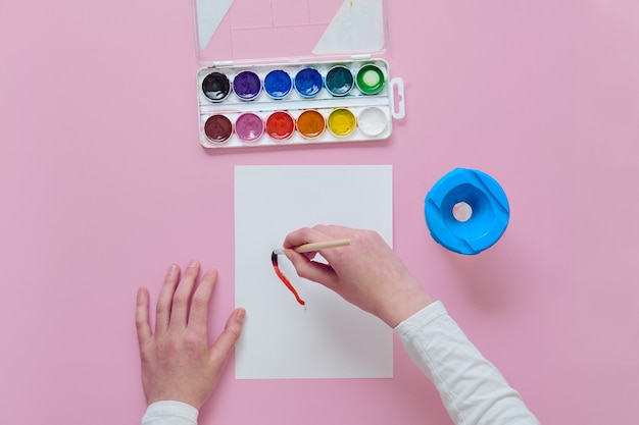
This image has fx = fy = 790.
Operator: Estimate depth: the blue plastic container. (Unit: cm) No need to be exact.
Robot: 93 centimeters
Operator: Can you tell how far the white paper sheet is from the camera in cm? No need to be exact.
Robot: 96 centimeters
Operator: Along the optical axis, what's the offset from pixel 437,351 to pixel 502,124 in cm? No need to be exact.
Robot: 16 centimeters
Operator: Tell me how far into the scene pixel 339,347 sits, measured from the camera. (Unit: cm) No need to be exact.
Robot: 96 centimeters
Operator: What's the distance to pixel 611,12 from the camera position in cm? No need to be exact.
Robot: 97 centimeters
